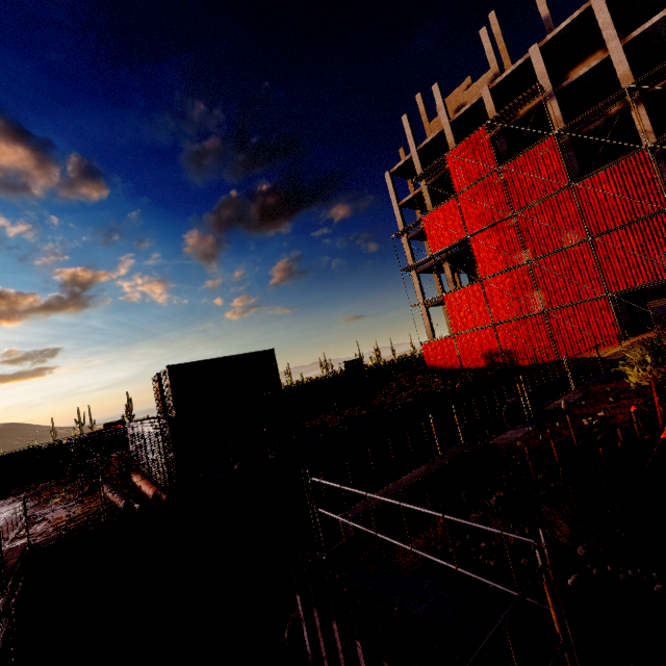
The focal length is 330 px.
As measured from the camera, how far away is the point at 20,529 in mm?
11891

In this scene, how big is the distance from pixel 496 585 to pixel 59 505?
61.2 feet

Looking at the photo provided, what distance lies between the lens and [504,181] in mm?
26516

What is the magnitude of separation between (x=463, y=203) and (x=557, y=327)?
13.0 meters

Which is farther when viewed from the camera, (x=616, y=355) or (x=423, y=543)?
(x=616, y=355)

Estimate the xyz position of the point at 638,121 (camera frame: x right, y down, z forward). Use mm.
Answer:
(18487, -12818, 20156)

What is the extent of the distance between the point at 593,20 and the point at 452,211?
613 inches

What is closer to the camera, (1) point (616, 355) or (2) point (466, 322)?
(1) point (616, 355)

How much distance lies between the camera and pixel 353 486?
15.9 meters

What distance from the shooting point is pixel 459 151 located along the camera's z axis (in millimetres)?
29141

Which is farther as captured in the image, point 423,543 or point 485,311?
point 485,311

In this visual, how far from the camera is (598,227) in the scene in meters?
23.8

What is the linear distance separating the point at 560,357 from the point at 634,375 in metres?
13.9

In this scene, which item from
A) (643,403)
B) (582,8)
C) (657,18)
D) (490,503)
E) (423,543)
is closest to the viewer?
(423,543)

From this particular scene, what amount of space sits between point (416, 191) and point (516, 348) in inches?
762

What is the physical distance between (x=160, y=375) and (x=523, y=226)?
29258mm

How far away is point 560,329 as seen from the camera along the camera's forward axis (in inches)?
1036

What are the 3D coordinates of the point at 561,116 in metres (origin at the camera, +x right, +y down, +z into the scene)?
(16.97, -16.12, 24.73)

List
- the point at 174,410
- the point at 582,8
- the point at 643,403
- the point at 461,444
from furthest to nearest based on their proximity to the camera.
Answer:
the point at 582,8, the point at 174,410, the point at 643,403, the point at 461,444

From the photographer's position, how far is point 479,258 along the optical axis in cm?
2881

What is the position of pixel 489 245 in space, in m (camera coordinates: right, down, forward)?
(13.17, -7.39, 28.00)

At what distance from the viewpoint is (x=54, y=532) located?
1067 centimetres

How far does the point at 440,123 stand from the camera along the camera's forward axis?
121 ft
